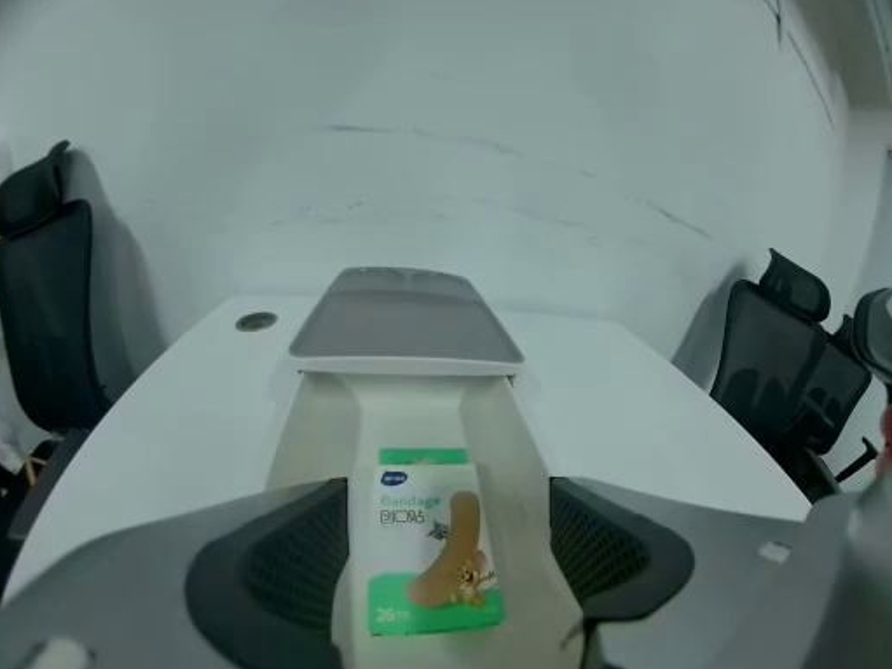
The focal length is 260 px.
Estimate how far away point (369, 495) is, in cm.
15.1
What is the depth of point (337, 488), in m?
0.076
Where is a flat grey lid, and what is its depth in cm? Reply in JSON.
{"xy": [405, 318], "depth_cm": 25.4}
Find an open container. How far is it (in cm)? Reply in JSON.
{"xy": [309, 439], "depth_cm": 17.9}
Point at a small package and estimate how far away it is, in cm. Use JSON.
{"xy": [435, 542], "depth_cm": 13.4}
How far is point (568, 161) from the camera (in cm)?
42.2
